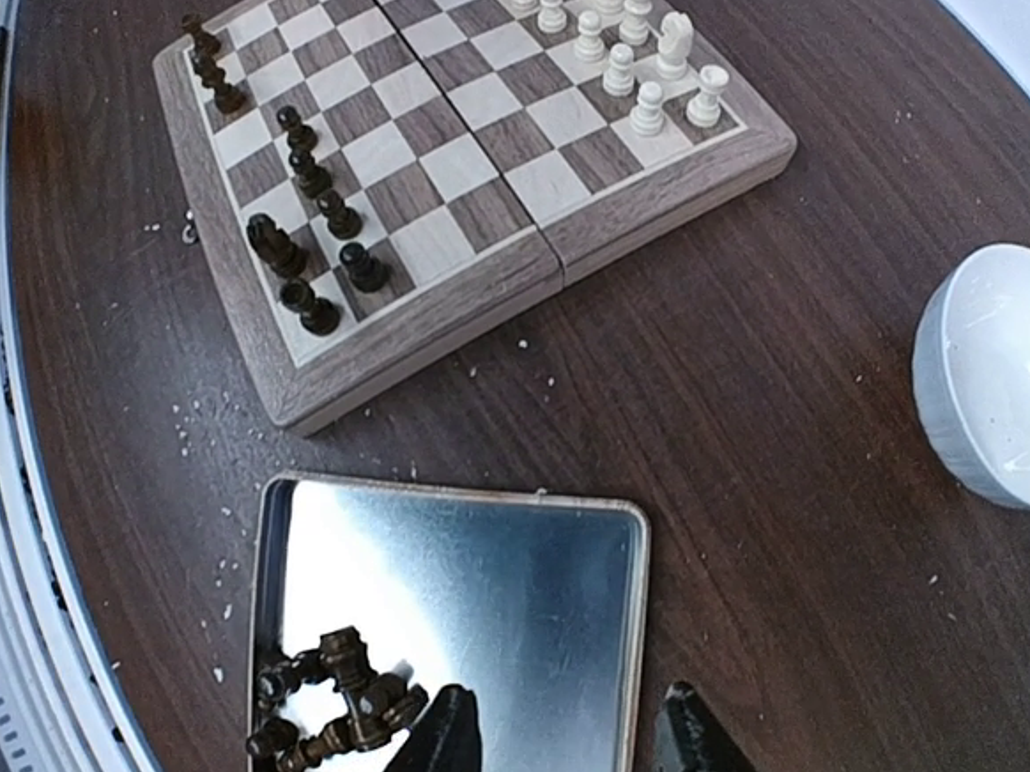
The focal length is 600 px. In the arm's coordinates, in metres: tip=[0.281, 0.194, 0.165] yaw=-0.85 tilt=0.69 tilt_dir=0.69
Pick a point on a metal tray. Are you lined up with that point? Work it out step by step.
Metal tray: pixel (508, 595)
Going straight down, the gripper lands at: (557, 620)
Gap right in the image ≈ -0.021 m
Gap up in the image ≈ 0.011 m
Image right, in the arm's axes = (cos(yaw), sin(yaw)) = (cos(-0.85), sin(-0.85)) = (0.660, -0.751)
Image up, in the arm's axes = (-sin(yaw), cos(yaw)) = (0.751, 0.660)
Move = gap right · image right + gap up · image up = -0.021 · (0.660, -0.751) + 0.011 · (0.751, 0.660) = (-0.006, 0.023) m
New position = tip + move = (0.281, 0.194) + (-0.006, 0.023) = (0.275, 0.217) m
Length of the move = √((-0.006)² + 0.023²) = 0.024 m
Lined up (within 0.02 m)? 0.024 ≥ 0.02, so no
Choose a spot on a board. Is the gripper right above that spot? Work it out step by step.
Board: pixel (498, 176)
Going straight down, the gripper lands at: (557, 620)
Gap right in the image ≈ -0.024 m
Gap up in the image ≈ 0.194 m
Image right, in the arm's axes = (cos(yaw), sin(yaw)) = (cos(-0.85), sin(-0.85)) = (0.660, -0.751)
Image up, in the arm's axes = (-sin(yaw), cos(yaw)) = (0.751, 0.660)
Move = gap right · image right + gap up · image up = -0.024 · (0.660, -0.751) + 0.194 · (0.751, 0.660) = (0.130, 0.146) m
New position = tip + move = (0.281, 0.194) + (0.130, 0.146) = (0.411, 0.340) m
Length of the move = √(0.130² + 0.146²) = 0.195 m
Lined up (within 0.02 m)? 0.195 ≥ 0.02, so no
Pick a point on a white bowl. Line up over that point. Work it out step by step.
White bowl: pixel (1013, 356)
Going straight down, the gripper lands at: (557, 620)
Gap right in the image ≈ 0.233 m
Gap up in the image ≈ 0.106 m
Image right, in the arm's axes = (cos(yaw), sin(yaw)) = (cos(-0.85), sin(-0.85)) = (0.660, -0.751)
Image up, in the arm's axes = (-sin(yaw), cos(yaw)) = (0.751, 0.660)
Move = gap right · image right + gap up · image up = 0.233 · (0.660, -0.751) + 0.106 · (0.751, 0.660) = (0.233, -0.105) m
New position = tip + move = (0.281, 0.194) + (0.233, -0.105) = (0.514, 0.089) m
Length of the move = √(0.233² + (-0.105)²) = 0.256 m
Lined up to begin with (within 0.02 m)? 0.256 ≥ 0.02, so no
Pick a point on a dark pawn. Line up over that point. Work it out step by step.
Dark pawn: pixel (321, 317)
Going straight down, the gripper lands at: (557, 620)
Gap right in the image ≈ -0.097 m
Gap up in the image ≈ 0.124 m
Image right, in the arm's axes = (cos(yaw), sin(yaw)) = (cos(-0.85), sin(-0.85)) = (0.660, -0.751)
Image up, in the arm's axes = (-sin(yaw), cos(yaw)) = (0.751, 0.660)
Move = gap right · image right + gap up · image up = -0.097 · (0.660, -0.751) + 0.124 · (0.751, 0.660) = (0.029, 0.155) m
New position = tip + move = (0.281, 0.194) + (0.029, 0.155) = (0.310, 0.349) m
Length of the move = √(0.029² + 0.155²) = 0.158 m
Lined up to begin with (within 0.02 m)? 0.158 ≥ 0.02, so no
